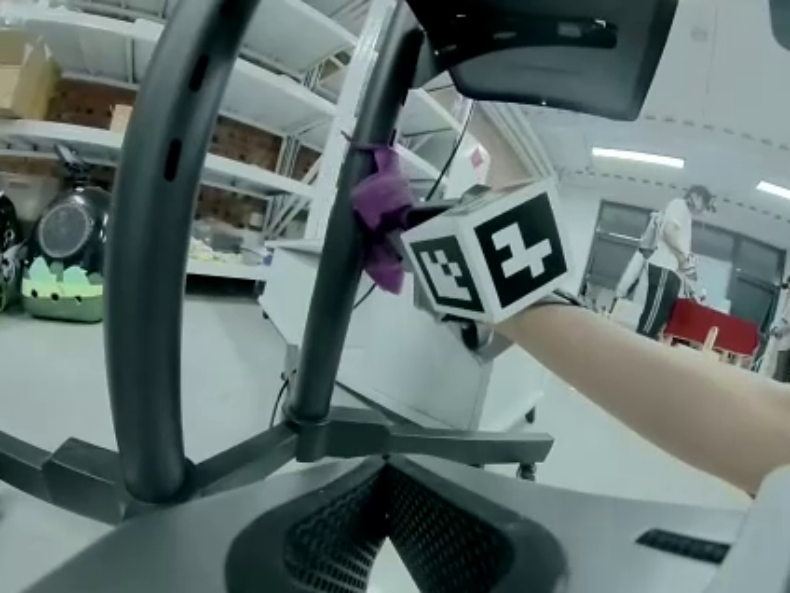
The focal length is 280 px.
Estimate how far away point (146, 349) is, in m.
0.134
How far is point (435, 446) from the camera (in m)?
0.386
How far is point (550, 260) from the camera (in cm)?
14.2
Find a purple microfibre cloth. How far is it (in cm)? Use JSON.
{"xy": [381, 200], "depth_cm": 25.7}
